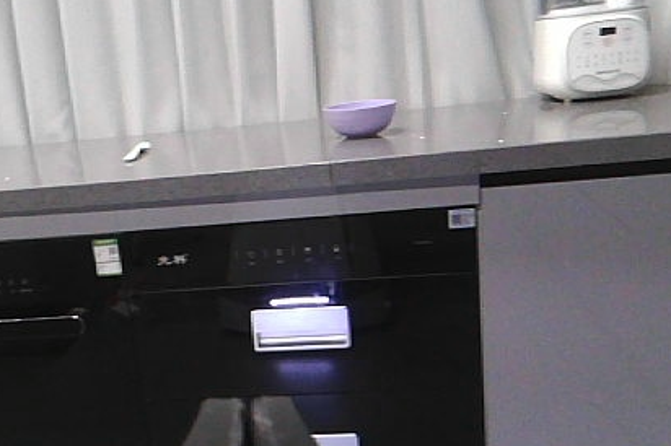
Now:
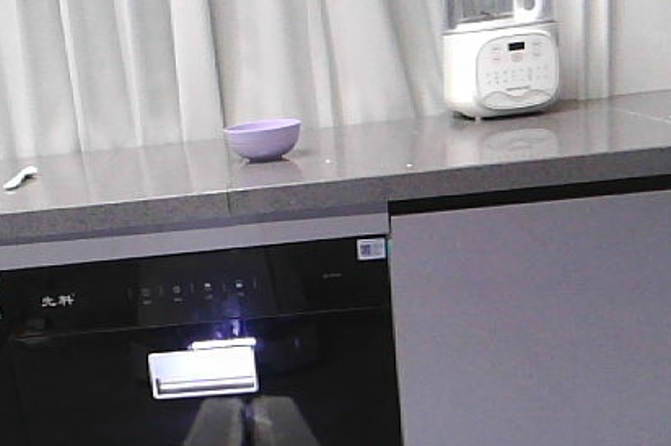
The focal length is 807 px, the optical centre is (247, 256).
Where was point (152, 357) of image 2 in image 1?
[254, 313]
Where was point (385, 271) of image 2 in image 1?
[473, 239]
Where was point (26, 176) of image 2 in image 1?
[141, 150]
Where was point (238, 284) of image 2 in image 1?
[336, 248]
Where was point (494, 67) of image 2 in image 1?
[585, 51]
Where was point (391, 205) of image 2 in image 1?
[482, 178]
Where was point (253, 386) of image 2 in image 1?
[346, 343]
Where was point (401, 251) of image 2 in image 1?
[488, 221]
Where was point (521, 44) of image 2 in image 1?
[613, 29]
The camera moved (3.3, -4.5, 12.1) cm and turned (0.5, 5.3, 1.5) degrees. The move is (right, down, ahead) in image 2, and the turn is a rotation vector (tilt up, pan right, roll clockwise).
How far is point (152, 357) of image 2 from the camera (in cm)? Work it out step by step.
Match in image 1: (254, 313)
Lens distortion: small
Corrected for the turn = (254, 313) rotated by (-0.5, -5.3, -1.5) degrees = (181, 321)
Disparity in y = 321 - 357 = -36 px
Pixels from centre = 321 - 256 = 65 px
Depth = (focal length * move down - pixels from centre * move ahead) / disparity = (807 * (-4.5) - 65 * 12.1) / (-36) = (-3631.5 - 786.5) / (-36) = -4418 / (-36) = 122.7 cm
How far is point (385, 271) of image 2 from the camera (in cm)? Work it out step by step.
Match in image 1: (473, 239)
Lens distortion: small
Corrected for the turn = (473, 239) rotated by (-0.5, -5.3, -1.5) degrees = (394, 242)
Disparity in y = 242 - 271 = -29 px
Pixels from centre = 242 - 256 = -14 px
Depth = (focal length * move down - pixels from centre * move ahead) / disparity = (807 * (-4.5) - (-14) * 12.1) / (-29) = (-3631.5 - (-169.4)) / (-29) = -3462.1 / (-29) = 119.4 cm
